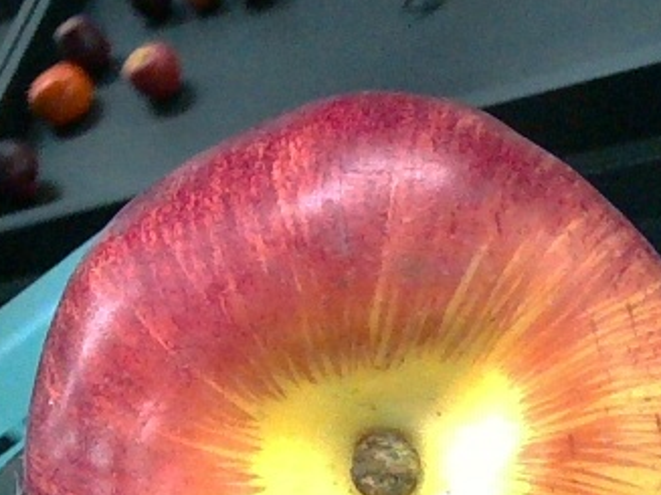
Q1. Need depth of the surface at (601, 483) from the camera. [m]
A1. Somewhere near 0.069 m.

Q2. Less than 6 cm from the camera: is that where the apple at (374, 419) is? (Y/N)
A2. N

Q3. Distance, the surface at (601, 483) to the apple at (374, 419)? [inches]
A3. Just about 0.8 in.

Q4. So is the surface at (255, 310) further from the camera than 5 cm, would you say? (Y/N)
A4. Y

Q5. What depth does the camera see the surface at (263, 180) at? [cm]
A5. Somewhere near 7.2 cm.

